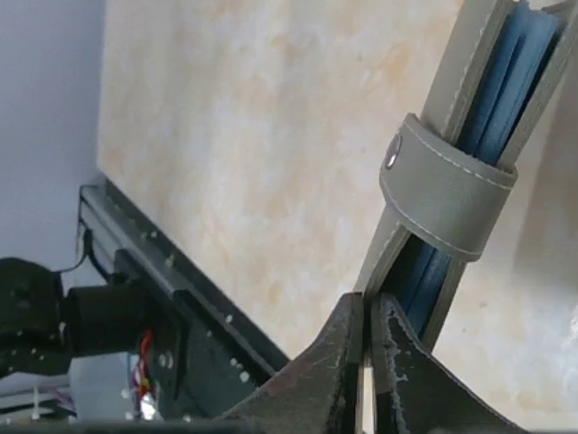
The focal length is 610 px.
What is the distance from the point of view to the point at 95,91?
803 mm

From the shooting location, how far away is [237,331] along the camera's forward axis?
1.440 feet

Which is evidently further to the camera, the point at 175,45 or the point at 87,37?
the point at 87,37

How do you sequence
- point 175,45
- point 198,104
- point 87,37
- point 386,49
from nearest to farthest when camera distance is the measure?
point 386,49, point 198,104, point 175,45, point 87,37

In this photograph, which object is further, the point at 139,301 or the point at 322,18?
the point at 139,301

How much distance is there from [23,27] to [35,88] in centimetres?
7.0

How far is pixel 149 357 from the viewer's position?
0.571 metres

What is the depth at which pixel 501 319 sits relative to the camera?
0.219 m

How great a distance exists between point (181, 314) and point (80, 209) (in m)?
0.378

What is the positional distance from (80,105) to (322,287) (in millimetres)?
572

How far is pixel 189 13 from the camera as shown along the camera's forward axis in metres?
0.498

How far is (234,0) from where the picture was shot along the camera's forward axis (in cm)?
42.4

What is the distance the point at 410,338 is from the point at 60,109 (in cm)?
76.2

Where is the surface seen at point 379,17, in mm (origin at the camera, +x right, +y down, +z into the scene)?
(43, -94, 283)

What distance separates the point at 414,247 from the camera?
13.7 cm

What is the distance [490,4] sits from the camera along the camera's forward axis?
121mm

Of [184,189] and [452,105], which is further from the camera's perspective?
[184,189]

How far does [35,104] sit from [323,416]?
78.1 cm

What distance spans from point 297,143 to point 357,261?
0.087m

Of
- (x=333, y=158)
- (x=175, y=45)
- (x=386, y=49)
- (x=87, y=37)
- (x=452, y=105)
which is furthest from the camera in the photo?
(x=87, y=37)

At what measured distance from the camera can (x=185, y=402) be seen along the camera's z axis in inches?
19.80

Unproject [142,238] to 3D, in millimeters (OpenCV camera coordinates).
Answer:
(-141, 21, 624)

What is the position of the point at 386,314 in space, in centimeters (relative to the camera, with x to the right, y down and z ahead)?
(2.0, 2.0, 12.1)
